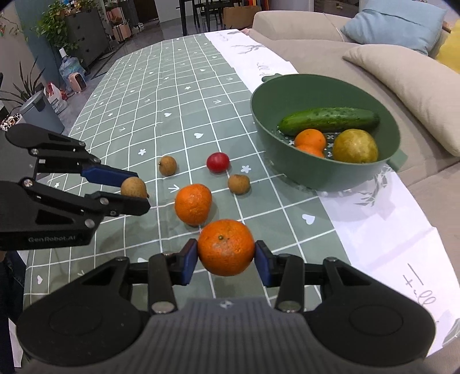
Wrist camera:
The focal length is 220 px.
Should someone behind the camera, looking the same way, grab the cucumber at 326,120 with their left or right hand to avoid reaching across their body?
right
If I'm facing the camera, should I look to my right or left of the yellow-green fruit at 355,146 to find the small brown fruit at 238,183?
right
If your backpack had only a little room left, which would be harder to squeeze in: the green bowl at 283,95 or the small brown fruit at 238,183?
the green bowl
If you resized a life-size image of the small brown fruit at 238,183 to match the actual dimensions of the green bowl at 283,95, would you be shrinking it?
no
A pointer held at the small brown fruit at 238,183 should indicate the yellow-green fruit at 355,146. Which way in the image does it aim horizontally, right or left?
right
